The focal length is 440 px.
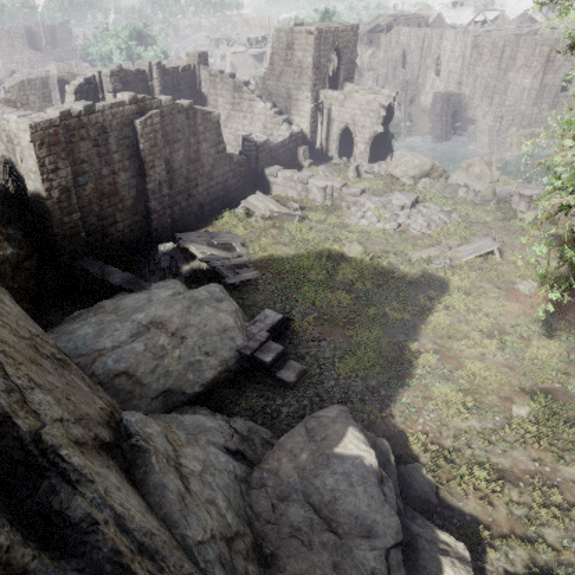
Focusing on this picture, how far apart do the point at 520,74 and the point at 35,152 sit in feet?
168

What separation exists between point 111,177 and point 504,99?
48.5m

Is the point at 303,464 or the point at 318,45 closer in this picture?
the point at 303,464

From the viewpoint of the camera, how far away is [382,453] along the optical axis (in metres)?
10.9

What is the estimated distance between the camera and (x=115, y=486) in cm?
633

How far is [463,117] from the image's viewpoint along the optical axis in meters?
57.4

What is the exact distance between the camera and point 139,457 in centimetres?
808

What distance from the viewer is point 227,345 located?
14145mm

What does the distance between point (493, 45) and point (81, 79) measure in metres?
46.7

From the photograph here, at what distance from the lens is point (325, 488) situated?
31.1 feet

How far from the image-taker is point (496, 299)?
17728 millimetres

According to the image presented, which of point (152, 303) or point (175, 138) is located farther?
point (175, 138)

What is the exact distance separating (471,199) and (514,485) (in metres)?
19.3

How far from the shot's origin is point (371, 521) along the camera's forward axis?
29.1ft

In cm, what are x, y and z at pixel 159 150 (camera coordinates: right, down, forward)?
(-625, -668, 2046)

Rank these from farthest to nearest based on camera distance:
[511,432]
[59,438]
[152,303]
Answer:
[152,303], [511,432], [59,438]

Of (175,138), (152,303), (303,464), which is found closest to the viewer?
(303,464)

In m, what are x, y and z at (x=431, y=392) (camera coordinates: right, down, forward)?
(4.09, 2.93, 13.71)

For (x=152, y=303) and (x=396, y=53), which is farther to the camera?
(x=396, y=53)

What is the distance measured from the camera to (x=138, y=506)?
20.9ft

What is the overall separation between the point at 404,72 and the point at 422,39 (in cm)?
606

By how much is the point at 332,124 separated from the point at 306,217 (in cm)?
1393

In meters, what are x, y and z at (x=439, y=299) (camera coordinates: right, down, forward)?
(5.76, 0.33, 17.85)
